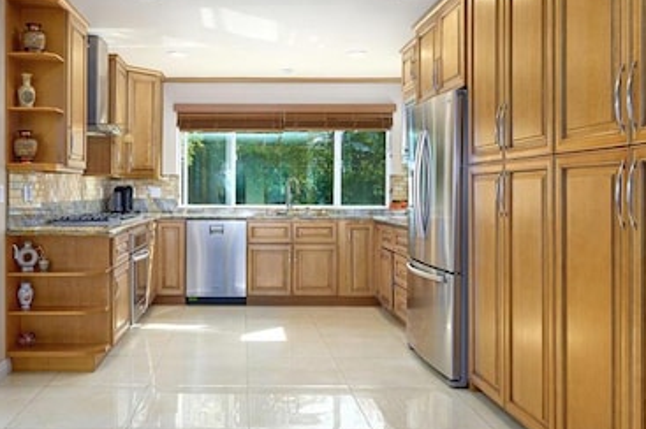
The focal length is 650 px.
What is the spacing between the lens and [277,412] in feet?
11.0

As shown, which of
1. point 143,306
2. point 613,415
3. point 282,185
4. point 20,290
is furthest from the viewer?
point 282,185

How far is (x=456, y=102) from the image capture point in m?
3.75

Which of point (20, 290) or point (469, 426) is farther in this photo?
point (20, 290)

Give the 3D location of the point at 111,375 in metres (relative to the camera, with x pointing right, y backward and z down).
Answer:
(-1.29, -3.88, 0.98)

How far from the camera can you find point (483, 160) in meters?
3.57

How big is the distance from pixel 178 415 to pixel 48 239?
1.51 meters

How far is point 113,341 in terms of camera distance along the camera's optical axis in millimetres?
4157

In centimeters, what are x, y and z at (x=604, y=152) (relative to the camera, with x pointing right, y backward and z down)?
(97, -243, -22)

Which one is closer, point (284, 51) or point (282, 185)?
point (284, 51)

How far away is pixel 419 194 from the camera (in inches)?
167

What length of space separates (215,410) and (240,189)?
13.0 ft

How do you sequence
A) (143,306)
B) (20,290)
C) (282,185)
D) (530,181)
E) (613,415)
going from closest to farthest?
(613,415)
(530,181)
(20,290)
(143,306)
(282,185)

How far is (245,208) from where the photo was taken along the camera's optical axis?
7.02 meters

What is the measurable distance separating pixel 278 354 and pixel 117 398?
1353mm

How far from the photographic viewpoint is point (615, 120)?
235 cm

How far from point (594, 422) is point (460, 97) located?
1.86 meters

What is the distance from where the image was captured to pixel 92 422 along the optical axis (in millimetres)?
3079

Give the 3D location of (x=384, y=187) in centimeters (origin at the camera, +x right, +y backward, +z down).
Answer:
(64, -719, -30)

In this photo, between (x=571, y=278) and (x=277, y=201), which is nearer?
(x=571, y=278)

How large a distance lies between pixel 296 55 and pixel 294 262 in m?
2.01

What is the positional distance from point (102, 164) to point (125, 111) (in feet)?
2.21

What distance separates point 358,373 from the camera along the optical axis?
13.6 feet
